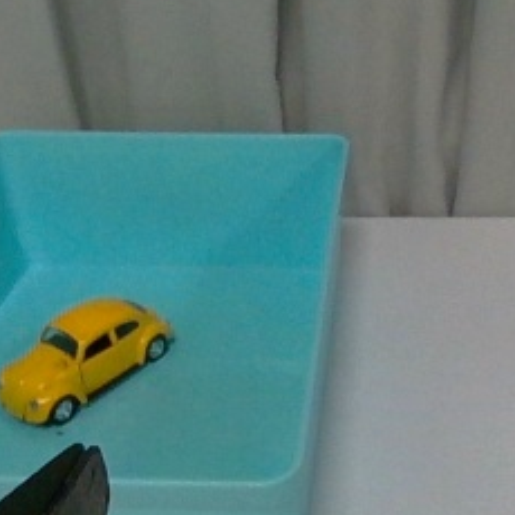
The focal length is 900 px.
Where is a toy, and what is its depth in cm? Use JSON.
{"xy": [95, 341], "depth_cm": 46.4}
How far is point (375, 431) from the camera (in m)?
0.479
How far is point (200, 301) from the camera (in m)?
0.590
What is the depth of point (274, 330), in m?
0.559
